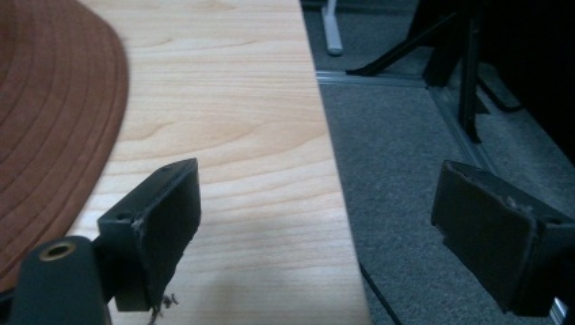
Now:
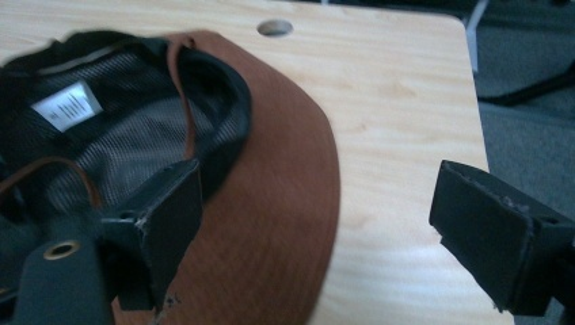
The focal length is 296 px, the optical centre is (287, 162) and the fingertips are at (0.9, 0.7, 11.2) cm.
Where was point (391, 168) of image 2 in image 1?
[200, 73]
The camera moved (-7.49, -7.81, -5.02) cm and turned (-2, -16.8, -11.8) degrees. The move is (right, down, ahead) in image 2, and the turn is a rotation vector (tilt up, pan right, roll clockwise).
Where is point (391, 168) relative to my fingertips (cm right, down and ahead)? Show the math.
Same point in image 1: (200, 73)
Lens distortion: small
Without the rotation = (200, 73) rotated by (2, 16.8, 11.8) degrees = (309, 58)
Shift in y = 58 - 168 = -110 px
Pixels from centre = 58 - 162 = -104 px
Depth = (focal length · move down - pixels from centre · move ahead) / shift = (296 · (-7.81) - (-104) · (-5.02)) / (-110) = (-2311.76 - 522.08) / (-110) = -2833.84 / (-110) = 25.8 cm
Right of the camera = (x - centre x) · depth / focal length = (391 - 287) · 25.8 / 296 = 9.1 cm
Down from the camera = (y - centre y) · depth / focal length = (168 - 162) · 25.8 / 296 = 0.5 cm
From the fingertips = (right, down, depth) - fingertips = (9.1, 0.5, 25.8) - (0.9, 0.7, 11.2) = (8.2, -0.2, 14.6) cm
Is that point where the fingertips would close? no
